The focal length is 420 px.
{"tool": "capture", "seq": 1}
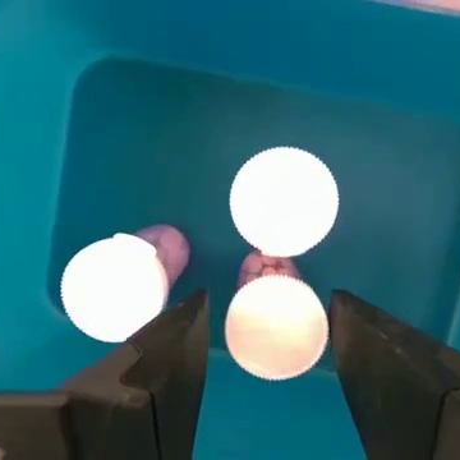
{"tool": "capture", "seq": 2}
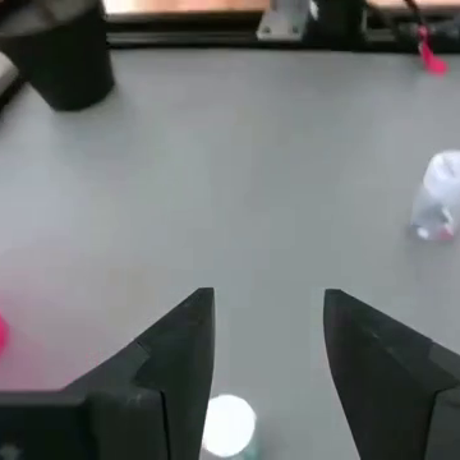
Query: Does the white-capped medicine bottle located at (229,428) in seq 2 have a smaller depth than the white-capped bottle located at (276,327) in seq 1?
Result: no
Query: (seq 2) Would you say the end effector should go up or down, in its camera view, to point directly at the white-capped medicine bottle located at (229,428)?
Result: down
